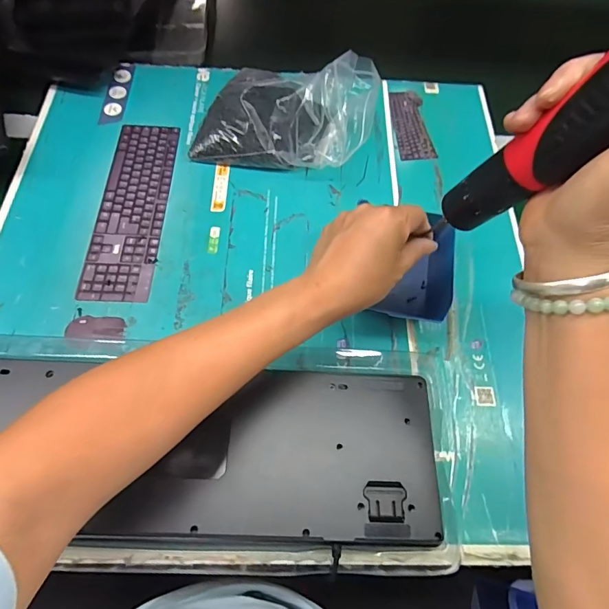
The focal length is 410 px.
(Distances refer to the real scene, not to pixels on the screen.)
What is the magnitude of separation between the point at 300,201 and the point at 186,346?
0.29 metres

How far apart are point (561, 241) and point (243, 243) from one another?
32.5 centimetres

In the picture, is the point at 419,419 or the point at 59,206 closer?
the point at 419,419

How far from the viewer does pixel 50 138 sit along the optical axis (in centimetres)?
51.5

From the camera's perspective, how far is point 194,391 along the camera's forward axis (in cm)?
25.2

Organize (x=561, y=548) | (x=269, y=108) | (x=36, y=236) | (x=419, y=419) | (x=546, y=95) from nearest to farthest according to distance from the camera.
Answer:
(x=546, y=95) < (x=561, y=548) < (x=419, y=419) < (x=36, y=236) < (x=269, y=108)

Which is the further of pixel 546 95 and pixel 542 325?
pixel 542 325

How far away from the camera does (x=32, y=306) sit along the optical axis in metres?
0.42

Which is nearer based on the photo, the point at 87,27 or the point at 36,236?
the point at 36,236

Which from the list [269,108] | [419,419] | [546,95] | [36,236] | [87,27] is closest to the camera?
[546,95]

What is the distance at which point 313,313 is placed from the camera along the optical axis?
0.937ft

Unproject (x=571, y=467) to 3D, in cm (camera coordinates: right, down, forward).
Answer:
(14.8, 9.0, 23.0)

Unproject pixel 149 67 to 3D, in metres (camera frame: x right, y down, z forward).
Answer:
(-0.217, -0.332, 0.580)

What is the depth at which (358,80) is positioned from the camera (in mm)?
501

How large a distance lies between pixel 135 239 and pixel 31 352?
0.528 feet

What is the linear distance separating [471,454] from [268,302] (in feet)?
0.81

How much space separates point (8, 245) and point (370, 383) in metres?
0.40

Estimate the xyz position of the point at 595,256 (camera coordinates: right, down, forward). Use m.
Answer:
(0.149, -0.025, 0.213)

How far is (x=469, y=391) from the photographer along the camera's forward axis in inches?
16.01

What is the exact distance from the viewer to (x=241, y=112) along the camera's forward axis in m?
0.48

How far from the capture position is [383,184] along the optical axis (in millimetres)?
517

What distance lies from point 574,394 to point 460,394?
0.589 ft

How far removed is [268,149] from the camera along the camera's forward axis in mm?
495
